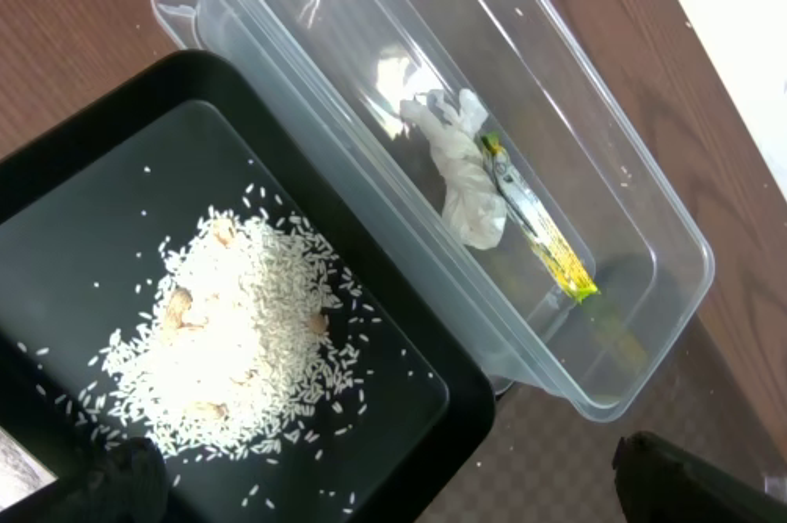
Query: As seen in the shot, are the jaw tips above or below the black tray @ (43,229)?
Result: The jaw tips appear below the black tray @ (43,229) in the shot.
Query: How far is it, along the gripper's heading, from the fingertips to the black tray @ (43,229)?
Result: The approach depth from the fingertips to the black tray @ (43,229) is about 17 cm.
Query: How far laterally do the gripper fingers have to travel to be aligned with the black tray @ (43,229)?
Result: The arm's lateral step to align the jaws with the black tray @ (43,229) is 17 cm left.
